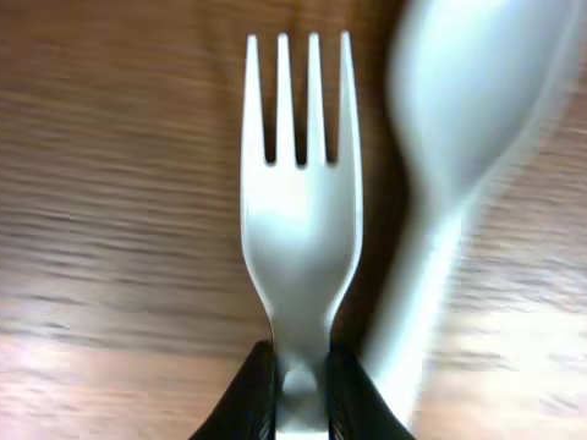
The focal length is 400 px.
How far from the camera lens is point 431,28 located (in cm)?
7.5

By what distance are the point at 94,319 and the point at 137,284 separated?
0.015 m

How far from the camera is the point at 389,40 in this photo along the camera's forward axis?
0.078 metres

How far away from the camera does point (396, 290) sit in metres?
0.096

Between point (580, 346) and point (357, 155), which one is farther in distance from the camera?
point (580, 346)

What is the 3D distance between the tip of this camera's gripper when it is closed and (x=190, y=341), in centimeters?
2.9

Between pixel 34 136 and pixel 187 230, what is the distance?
3.6 cm

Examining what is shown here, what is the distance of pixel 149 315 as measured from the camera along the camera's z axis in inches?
3.89

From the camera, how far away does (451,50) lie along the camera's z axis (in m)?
0.076

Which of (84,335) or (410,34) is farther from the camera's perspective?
(84,335)

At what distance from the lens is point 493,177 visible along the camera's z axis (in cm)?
8.6

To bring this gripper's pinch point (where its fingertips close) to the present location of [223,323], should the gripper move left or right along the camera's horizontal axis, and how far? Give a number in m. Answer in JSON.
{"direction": "left", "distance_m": 0.020}

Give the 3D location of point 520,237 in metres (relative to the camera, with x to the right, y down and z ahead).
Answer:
(0.055, 0.004, 0.095)

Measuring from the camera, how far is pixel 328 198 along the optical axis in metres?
0.086

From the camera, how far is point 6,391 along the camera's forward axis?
10.5 cm

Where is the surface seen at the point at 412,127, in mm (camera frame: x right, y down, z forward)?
(25, -19, 82)

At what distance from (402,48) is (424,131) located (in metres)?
0.017

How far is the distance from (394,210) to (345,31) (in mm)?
39

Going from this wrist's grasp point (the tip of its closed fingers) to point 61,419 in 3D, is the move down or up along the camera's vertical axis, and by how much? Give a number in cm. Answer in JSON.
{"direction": "down", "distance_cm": 2.0}

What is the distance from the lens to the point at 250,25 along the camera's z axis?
0.077m

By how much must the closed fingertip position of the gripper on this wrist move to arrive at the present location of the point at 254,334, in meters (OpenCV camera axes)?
(-0.012, -0.005, 0.006)

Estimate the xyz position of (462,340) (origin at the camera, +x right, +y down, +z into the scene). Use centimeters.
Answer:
(4.5, 3.2, 10.4)

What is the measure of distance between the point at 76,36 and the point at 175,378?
83 millimetres

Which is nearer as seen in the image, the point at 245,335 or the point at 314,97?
the point at 314,97

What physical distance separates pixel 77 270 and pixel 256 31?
0.067m
